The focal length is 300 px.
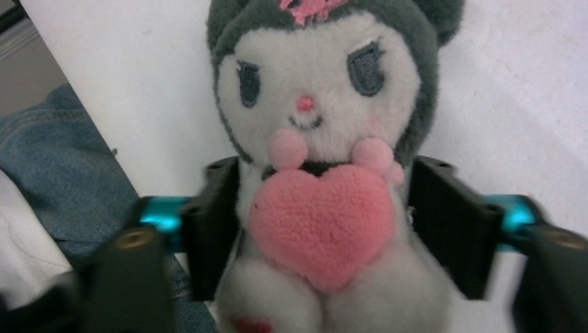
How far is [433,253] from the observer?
8.2cm

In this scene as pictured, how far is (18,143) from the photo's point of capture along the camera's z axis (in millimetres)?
200

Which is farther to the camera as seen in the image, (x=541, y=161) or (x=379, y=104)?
(x=541, y=161)

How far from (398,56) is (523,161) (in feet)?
0.230

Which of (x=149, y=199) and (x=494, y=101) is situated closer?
(x=149, y=199)

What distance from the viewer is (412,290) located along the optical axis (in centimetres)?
6.2

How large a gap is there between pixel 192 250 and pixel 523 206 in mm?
78

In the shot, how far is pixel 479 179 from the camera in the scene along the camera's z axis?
10.4 cm

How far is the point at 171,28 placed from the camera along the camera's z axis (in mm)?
143

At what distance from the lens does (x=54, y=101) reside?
8.63 inches

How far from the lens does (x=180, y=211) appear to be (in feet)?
0.234

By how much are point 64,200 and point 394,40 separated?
21.5 cm

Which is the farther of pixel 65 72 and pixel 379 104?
pixel 65 72

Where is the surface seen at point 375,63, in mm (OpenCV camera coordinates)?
(18, -23, 67)

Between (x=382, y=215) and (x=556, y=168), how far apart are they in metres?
0.078

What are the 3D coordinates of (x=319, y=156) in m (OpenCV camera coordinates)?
(0.006, -0.002, 0.072)

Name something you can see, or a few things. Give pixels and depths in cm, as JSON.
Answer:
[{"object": "plush", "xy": [319, 103], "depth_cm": 6.9}]

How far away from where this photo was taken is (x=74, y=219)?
187 millimetres
